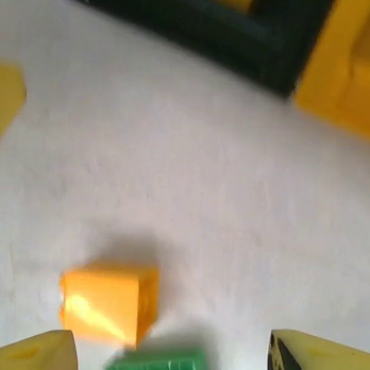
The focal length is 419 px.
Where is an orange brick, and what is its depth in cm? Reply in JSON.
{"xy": [108, 305], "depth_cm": 19.6}
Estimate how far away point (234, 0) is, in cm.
19.1
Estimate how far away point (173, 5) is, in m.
0.172
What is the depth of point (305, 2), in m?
0.138
